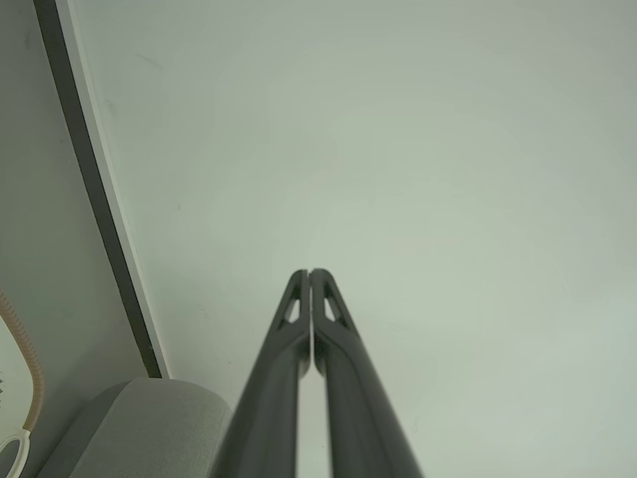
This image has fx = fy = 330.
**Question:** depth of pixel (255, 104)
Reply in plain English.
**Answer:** Around 0.599 meters.

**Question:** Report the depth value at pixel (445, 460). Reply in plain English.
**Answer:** Around 1.115 meters.

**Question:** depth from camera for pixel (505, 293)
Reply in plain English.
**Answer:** Looks like 0.780 meters.

